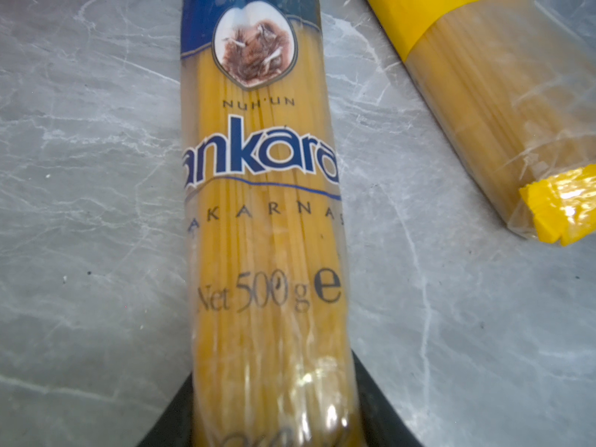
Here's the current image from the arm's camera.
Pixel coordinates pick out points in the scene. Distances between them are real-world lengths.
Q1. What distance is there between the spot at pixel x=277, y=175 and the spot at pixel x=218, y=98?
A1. 4.1 centimeters

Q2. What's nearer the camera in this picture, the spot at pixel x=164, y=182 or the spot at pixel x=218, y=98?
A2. The spot at pixel x=218, y=98

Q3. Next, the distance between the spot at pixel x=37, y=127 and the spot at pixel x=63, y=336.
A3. 10.6 centimeters

